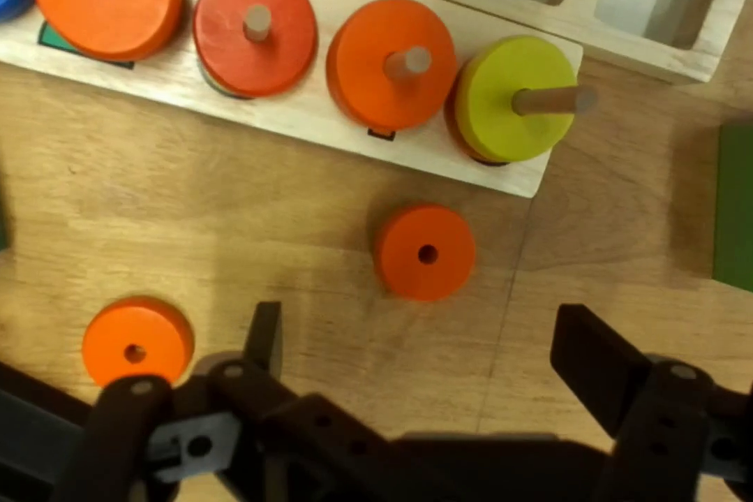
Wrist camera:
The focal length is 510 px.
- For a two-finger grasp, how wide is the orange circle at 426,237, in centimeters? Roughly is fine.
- I'd put it at 4 cm.
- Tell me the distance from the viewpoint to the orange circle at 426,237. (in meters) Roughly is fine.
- The depth is 0.18 m.
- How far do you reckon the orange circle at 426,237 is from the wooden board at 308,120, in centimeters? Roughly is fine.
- Somewhere around 6 cm.
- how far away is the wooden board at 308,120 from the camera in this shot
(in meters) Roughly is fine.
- Close to 0.17 m.
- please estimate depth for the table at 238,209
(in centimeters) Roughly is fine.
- Its depth is about 19 cm.
